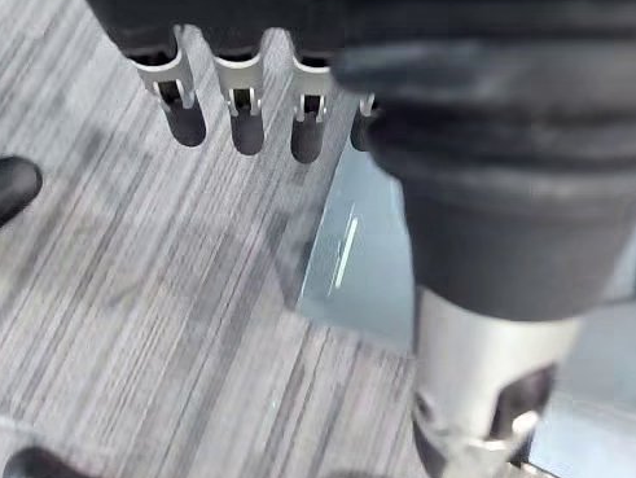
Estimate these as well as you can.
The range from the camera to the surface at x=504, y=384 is 75 mm.
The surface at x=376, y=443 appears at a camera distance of 680 mm.
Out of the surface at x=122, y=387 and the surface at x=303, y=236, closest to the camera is the surface at x=122, y=387.
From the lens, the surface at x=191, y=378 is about 563 mm away.
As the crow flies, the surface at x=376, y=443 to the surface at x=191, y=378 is 336 mm.
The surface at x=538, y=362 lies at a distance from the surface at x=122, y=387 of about 577 mm.
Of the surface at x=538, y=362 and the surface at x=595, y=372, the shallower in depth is the surface at x=538, y=362.
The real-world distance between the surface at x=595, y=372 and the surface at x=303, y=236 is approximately 460 mm.
